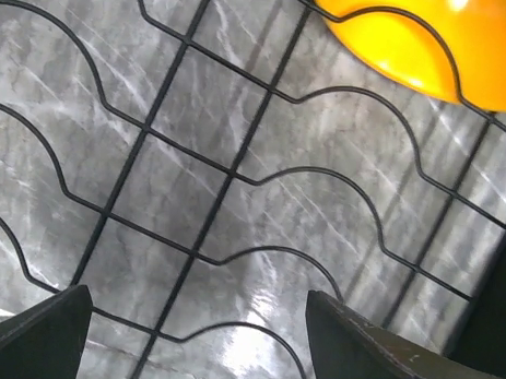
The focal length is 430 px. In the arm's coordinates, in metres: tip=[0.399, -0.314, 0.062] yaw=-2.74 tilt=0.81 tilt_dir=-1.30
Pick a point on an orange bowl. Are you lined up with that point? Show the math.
Orange bowl: at (504, 31)
Spot straight below the gripper: (189, 279)
Gap right in the image ≈ 0.120 m
Gap up in the image ≈ 0.102 m
Image right, in the arm's axes = (cos(yaw), sin(yaw)) = (cos(-2.74), sin(-2.74)) = (-0.920, -0.391)
Image up, in the arm's axes = (-sin(yaw), cos(yaw)) = (0.391, -0.920)
Move = gap right × image right + gap up × image up = 0.120 × (-0.920, -0.391) + 0.102 × (0.391, -0.920) = (-0.071, -0.141) m
New position = tip + move = (0.399, -0.314) + (-0.071, -0.141) = (0.328, -0.455) m
Distance to move = √((-0.071)² + (-0.141)²) = 0.158 m
Lined up (within 0.02 m)? 0.158 ≥ 0.02, so no
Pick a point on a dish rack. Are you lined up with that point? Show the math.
Dish rack: at (144, 126)
Spot straight below the gripper: (189, 279)
Gap right in the image ≈ -0.019 m
Gap up in the image ≈ 0.068 m
Image right, in the arm's axes = (cos(yaw), sin(yaw)) = (cos(-2.74), sin(-2.74)) = (-0.920, -0.391)
Image up, in the arm's axes = (-sin(yaw), cos(yaw)) = (0.391, -0.920)
Move = gap right × image right + gap up × image up = -0.019 × (-0.920, -0.391) + 0.068 × (0.391, -0.920) = (0.044, -0.055) m
New position = tip + move = (0.399, -0.314) + (0.044, -0.055) = (0.443, -0.369) m
Distance to move = √(0.044² + (-0.055)²) = 0.070 m
Lined up (within 0.02 m)? 0.070 ≥ 0.02, so no
